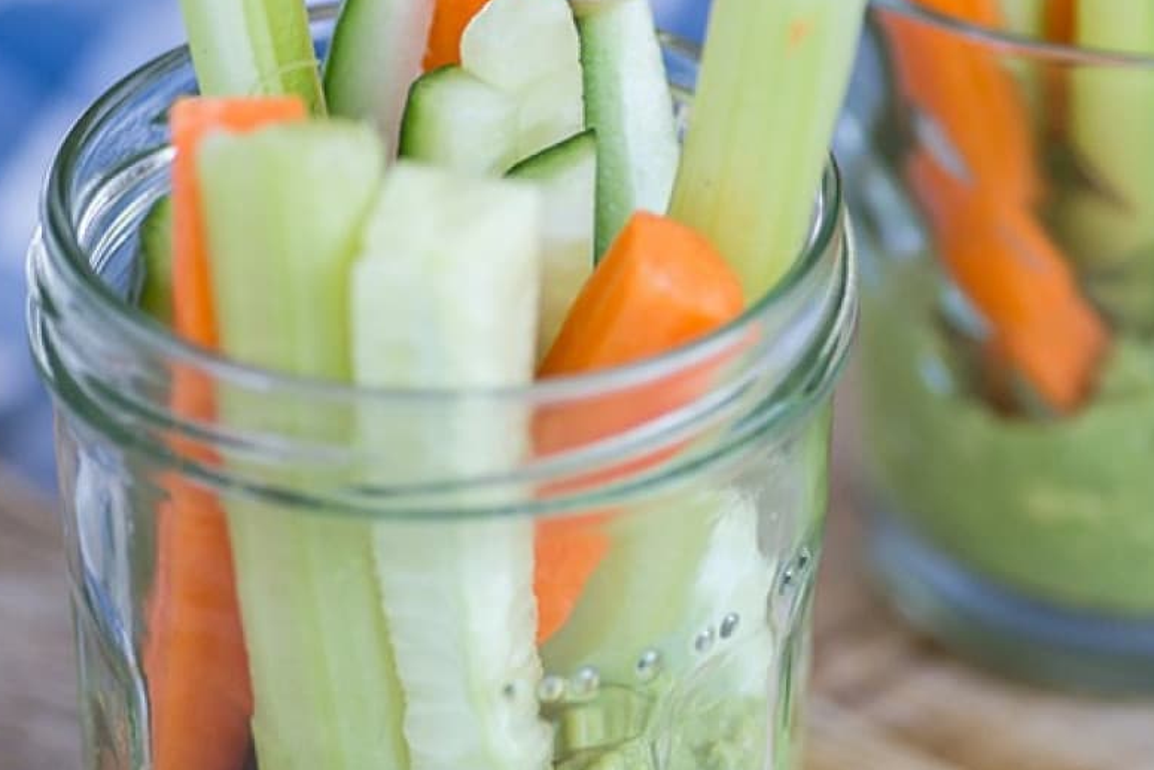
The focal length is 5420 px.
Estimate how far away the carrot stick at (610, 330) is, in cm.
45.0
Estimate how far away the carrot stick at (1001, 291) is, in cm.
54.5
